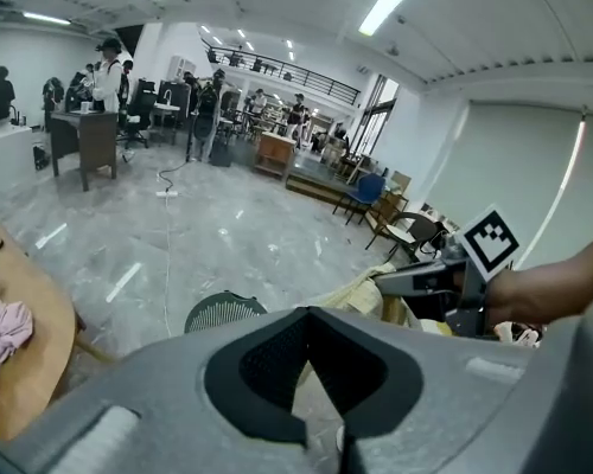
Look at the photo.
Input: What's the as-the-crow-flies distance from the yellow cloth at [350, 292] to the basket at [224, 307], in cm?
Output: 72 cm
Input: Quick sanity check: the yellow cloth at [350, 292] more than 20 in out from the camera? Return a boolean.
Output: False
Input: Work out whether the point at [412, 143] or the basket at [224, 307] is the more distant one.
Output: The point at [412, 143]
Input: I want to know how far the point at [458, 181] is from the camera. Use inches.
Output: 71 in
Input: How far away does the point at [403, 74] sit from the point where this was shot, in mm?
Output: 2150 mm
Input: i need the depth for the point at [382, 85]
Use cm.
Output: 312 cm
